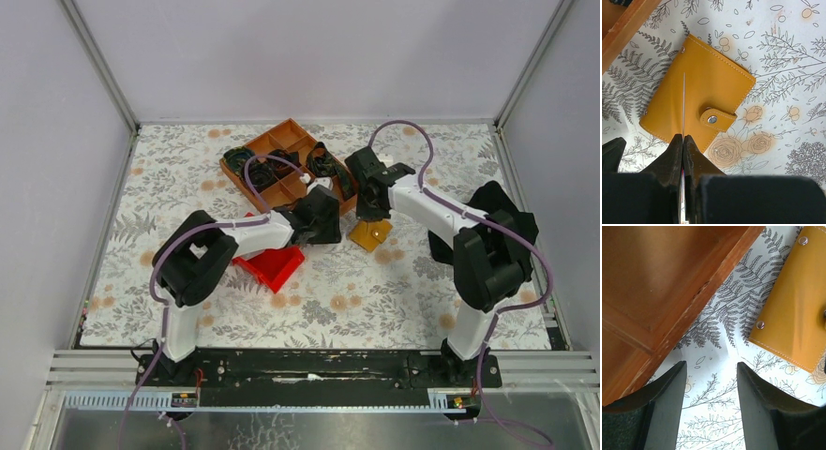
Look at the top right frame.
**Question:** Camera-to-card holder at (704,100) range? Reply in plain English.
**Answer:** Relative to the camera, the card holder at (704,100) sits at a depth of 19.8 cm.

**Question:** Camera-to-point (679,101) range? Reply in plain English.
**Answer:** Relative to the camera, point (679,101) sits at a depth of 19.6 cm.

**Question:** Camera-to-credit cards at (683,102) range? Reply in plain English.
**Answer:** Relative to the camera, the credit cards at (683,102) sit at a depth of 19.7 cm.

